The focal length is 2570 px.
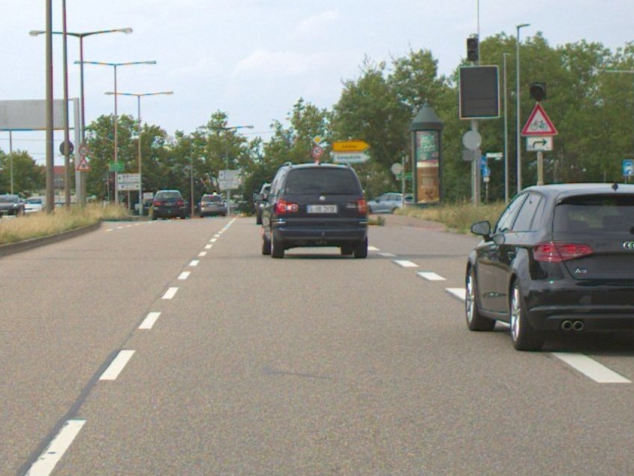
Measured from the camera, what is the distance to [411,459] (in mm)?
13624

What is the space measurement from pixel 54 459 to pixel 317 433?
208 cm

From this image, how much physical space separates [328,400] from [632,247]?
431cm

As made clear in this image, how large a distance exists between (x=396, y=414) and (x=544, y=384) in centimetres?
281

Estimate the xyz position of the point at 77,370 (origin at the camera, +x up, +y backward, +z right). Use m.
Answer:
(-1.00, -19.52, -1.82)

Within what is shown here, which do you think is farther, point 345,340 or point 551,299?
point 345,340

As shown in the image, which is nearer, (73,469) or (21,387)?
(73,469)

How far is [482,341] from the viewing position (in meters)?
23.1

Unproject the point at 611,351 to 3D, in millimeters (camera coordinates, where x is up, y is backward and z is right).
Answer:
(-952, -21828, 2474)

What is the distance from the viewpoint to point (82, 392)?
57.5 feet

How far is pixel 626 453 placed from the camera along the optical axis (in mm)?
14044

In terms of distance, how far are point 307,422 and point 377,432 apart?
77 centimetres

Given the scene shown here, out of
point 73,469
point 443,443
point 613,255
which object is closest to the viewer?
point 73,469

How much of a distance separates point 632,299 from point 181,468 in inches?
315

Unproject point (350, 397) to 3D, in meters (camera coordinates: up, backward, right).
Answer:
(-1.06, -17.28, 0.22)

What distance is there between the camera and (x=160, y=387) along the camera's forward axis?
59.3 ft

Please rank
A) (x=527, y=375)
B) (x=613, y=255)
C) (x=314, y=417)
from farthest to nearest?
(x=613, y=255)
(x=527, y=375)
(x=314, y=417)

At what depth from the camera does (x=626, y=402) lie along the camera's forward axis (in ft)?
56.3

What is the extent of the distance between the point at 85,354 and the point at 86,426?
6087 millimetres

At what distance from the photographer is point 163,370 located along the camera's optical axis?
1951 cm

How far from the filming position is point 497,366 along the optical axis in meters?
20.2

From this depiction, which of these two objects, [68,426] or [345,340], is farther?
[345,340]

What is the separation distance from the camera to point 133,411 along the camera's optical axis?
16203 millimetres
